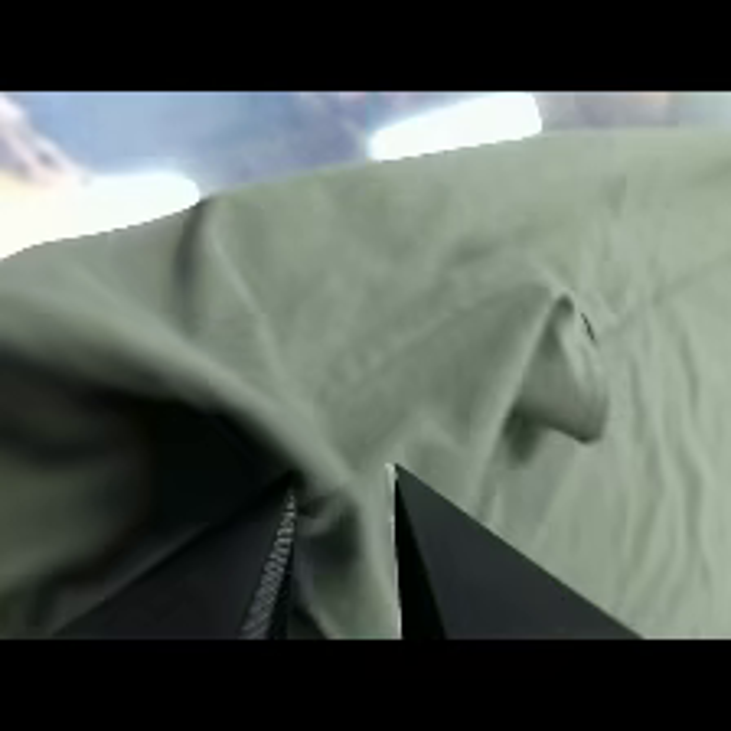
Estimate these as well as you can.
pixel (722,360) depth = 0.448 metres
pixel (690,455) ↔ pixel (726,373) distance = 0.067 metres
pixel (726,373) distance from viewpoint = 0.447 metres
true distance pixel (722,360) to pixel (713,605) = 0.137 metres
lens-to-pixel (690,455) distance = 0.412 metres
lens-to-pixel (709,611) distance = 0.406 metres
